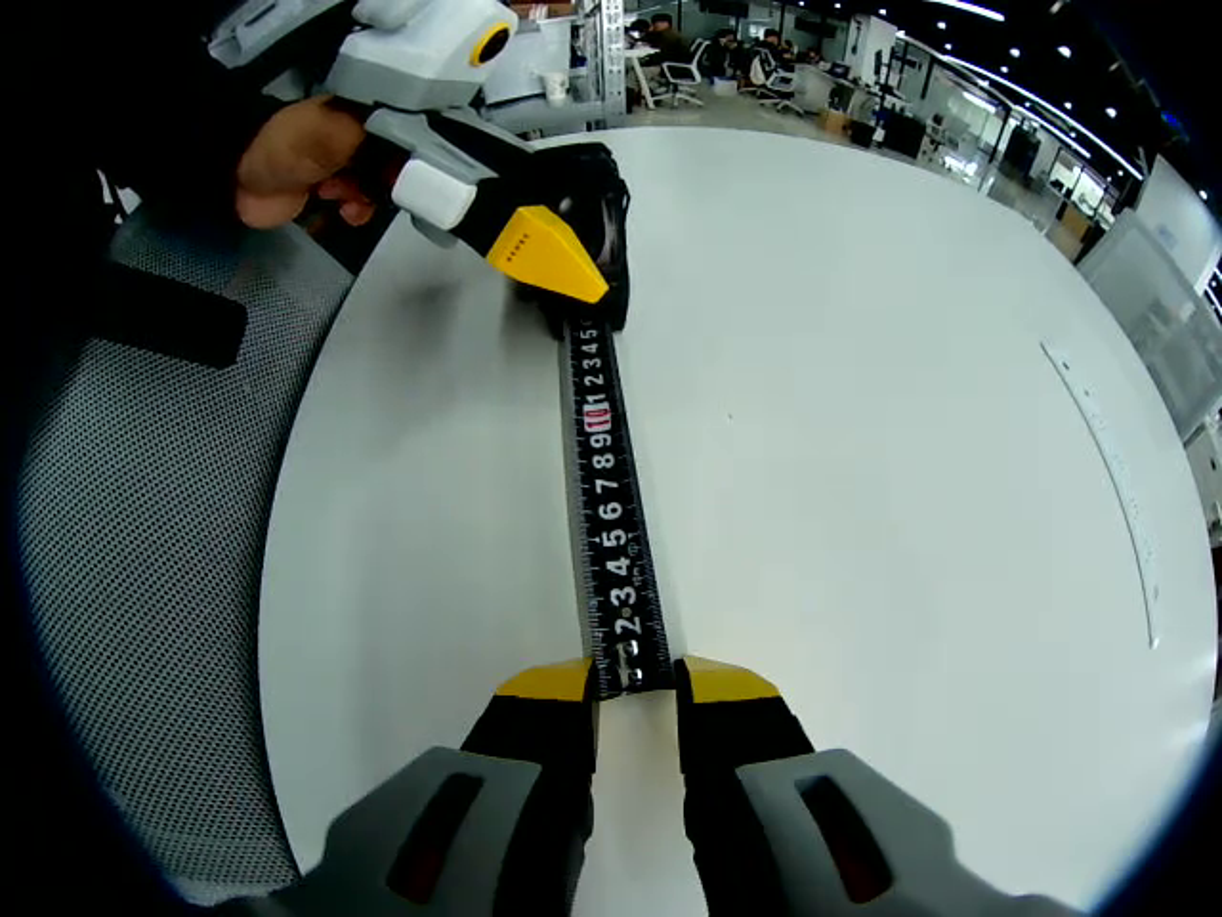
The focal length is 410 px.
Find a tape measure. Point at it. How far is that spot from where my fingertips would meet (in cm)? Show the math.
Where the fingertips would meet: at (638, 654), depth ≈ 12.5 cm
Tape measure: at (617, 583), depth ≈ 12.6 cm
Forward = object depth - fingertip depth = 12.6 - 12.5 = 0.1 cm
Right of the fingertips ≈ -0.7 cm
Down from the fingertips ≈ -2.5 cm
Straight-line distance = √(forward² + right² + down²) = √(0.1² + (-0.7)² + (-2.5)²) = 2.6 cm
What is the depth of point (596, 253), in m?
0.16
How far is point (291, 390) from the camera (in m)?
0.21
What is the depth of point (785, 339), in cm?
19.3
